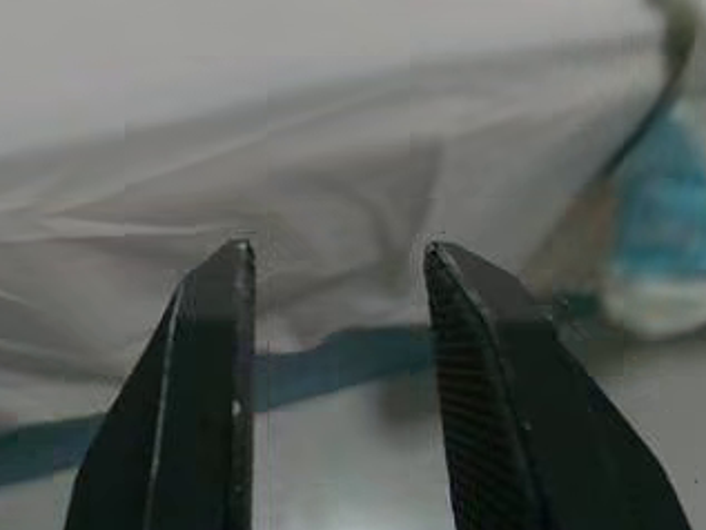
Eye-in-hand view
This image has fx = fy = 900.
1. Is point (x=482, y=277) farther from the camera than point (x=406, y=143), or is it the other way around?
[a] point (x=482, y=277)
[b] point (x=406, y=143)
b
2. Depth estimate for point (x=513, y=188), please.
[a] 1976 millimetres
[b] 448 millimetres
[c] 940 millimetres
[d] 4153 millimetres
b
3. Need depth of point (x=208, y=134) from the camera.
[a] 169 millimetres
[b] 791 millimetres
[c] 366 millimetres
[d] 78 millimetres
c
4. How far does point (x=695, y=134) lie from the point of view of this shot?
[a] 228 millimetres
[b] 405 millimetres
b
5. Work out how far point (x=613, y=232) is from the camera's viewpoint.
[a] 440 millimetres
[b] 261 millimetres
a
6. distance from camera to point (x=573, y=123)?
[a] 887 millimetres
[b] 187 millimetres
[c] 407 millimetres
c
